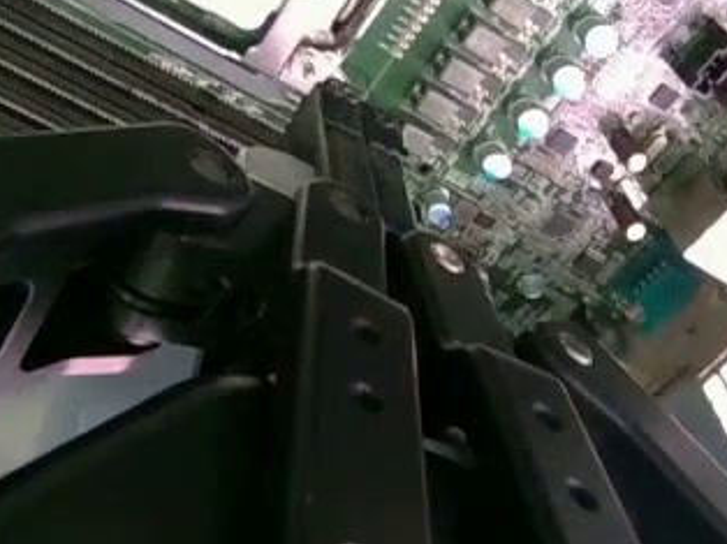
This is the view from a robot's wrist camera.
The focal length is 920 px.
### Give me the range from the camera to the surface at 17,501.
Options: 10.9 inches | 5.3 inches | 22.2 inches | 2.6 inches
2.6 inches

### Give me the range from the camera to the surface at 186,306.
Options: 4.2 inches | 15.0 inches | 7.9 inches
4.2 inches

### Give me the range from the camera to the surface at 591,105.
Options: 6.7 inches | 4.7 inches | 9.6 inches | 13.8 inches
9.6 inches

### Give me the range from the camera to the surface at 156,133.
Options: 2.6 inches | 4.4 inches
4.4 inches

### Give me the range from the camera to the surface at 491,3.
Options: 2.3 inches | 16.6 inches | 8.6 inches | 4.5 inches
8.6 inches

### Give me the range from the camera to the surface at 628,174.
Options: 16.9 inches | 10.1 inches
10.1 inches

